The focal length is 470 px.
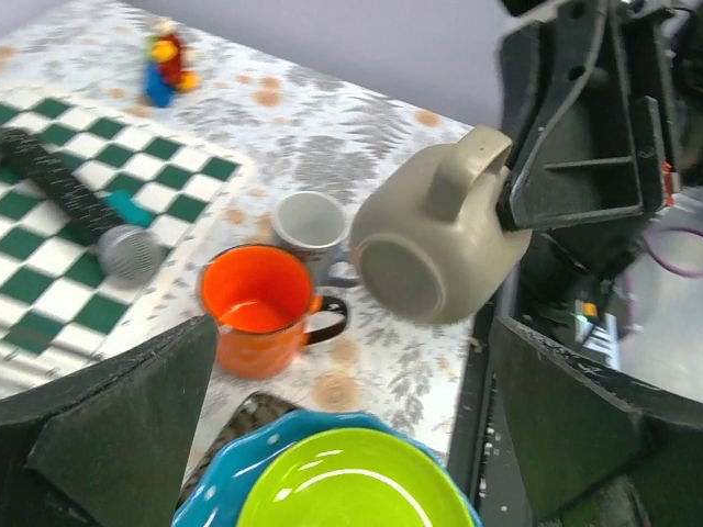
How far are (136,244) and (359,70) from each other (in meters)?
0.477

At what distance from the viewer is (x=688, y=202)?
0.694 m

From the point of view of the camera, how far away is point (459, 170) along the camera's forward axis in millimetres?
150

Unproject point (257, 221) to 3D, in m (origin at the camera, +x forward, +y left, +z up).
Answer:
(0.526, 0.104, 0.047)

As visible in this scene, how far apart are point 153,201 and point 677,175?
0.474m

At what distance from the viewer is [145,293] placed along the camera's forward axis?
0.444m

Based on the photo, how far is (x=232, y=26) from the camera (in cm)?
75.2

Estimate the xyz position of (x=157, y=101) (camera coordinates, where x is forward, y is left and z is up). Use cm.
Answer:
(61.0, 25.0, 20.9)

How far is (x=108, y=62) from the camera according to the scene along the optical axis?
0.656 m

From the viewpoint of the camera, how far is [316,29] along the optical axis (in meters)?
0.717

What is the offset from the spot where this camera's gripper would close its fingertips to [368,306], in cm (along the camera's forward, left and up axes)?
(33.5, -1.8, -2.4)

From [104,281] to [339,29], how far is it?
501mm

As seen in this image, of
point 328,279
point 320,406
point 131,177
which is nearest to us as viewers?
point 320,406

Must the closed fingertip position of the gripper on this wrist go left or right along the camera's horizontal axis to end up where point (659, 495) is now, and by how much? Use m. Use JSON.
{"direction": "right", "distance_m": 0.044}

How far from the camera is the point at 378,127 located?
0.679 metres

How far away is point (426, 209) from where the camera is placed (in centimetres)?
16.2

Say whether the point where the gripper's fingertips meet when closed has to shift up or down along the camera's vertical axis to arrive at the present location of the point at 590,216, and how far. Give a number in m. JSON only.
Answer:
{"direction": "up", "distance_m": 0.039}

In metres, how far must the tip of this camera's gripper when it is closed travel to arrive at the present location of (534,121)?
0.125

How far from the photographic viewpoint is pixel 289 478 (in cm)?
29.8

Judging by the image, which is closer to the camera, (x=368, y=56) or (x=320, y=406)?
(x=320, y=406)

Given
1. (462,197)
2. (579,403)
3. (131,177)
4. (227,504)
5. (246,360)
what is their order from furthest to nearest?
(131,177)
(246,360)
(227,504)
(462,197)
(579,403)

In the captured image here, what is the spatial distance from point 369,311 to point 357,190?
0.177 m

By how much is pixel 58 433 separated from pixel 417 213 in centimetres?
12.2

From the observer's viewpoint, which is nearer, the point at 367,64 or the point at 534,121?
the point at 534,121

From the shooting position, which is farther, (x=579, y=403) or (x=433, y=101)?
(x=433, y=101)

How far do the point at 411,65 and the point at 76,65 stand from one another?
47.0 centimetres

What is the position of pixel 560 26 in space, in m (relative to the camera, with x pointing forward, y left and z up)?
(0.212, -0.095, 0.107)
